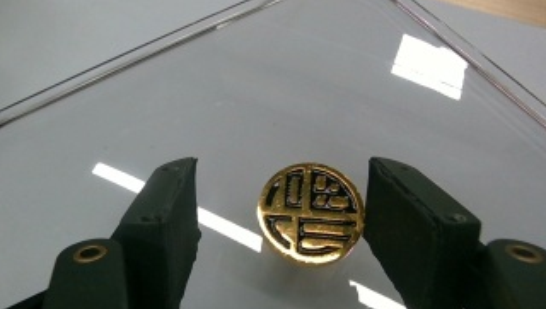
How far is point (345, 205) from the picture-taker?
3.87 inches

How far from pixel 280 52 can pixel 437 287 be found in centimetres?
14.9

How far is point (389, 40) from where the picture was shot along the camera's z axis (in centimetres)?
19.9

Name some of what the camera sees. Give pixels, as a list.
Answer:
- clear lid (147,87)

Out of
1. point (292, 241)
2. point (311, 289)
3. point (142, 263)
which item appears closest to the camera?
point (142, 263)

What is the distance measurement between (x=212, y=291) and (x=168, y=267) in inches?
2.87

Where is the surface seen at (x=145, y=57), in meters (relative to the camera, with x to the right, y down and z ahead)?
(-0.068, -0.052, 0.195)

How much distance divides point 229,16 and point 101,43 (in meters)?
0.073

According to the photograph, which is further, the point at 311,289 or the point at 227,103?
the point at 227,103

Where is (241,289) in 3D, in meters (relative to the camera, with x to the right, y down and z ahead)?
(-0.012, 0.050, 0.136)

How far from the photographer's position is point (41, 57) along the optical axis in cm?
19.7

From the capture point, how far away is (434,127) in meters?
0.171

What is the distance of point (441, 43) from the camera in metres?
0.197

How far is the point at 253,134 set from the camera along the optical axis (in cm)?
17.0

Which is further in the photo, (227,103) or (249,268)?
(227,103)

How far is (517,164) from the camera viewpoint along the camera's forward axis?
6.34 inches

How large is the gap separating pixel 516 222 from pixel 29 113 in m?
0.222

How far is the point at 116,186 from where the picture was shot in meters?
0.157
